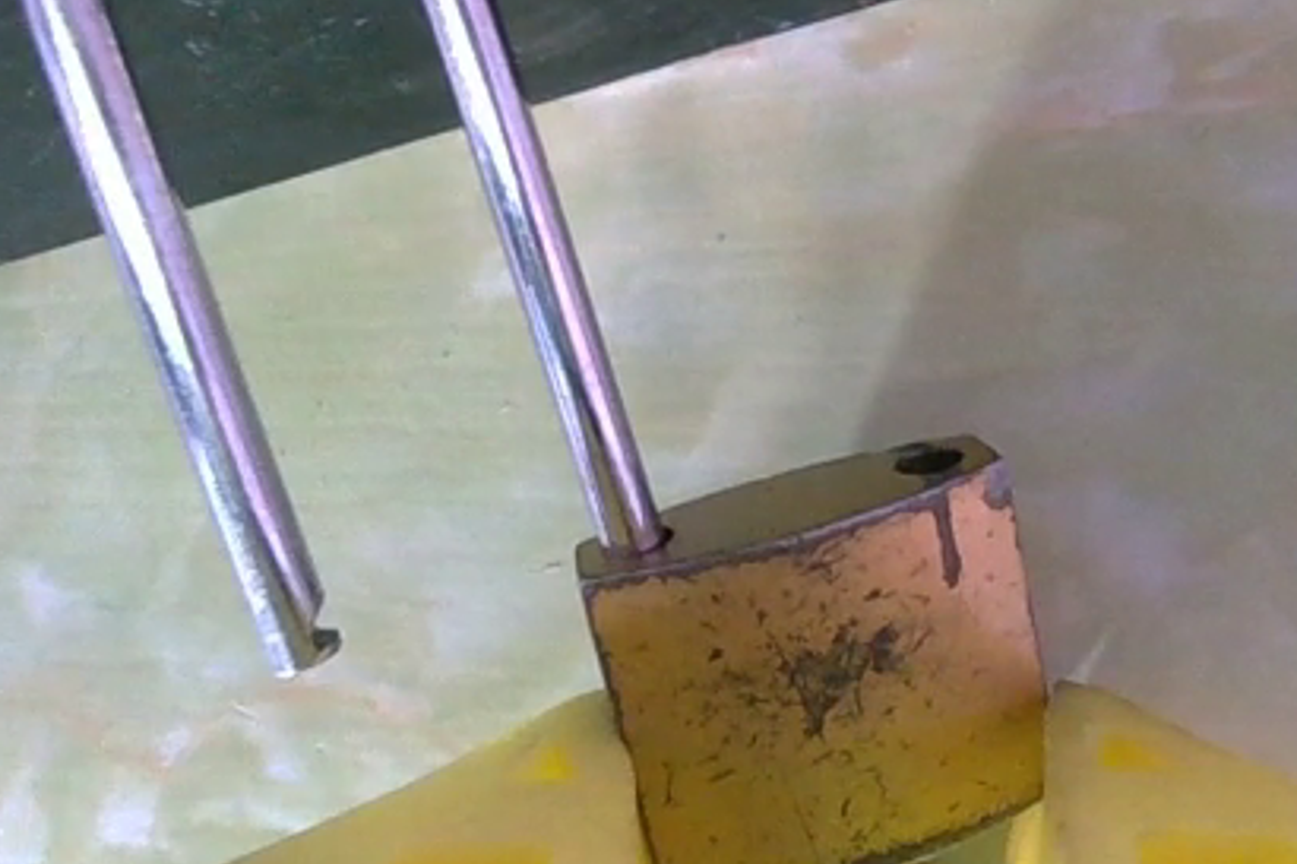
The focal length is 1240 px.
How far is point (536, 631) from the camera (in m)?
0.11
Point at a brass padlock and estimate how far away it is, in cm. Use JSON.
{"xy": [824, 672], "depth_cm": 8.0}
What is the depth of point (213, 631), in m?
0.12
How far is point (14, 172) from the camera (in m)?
0.11
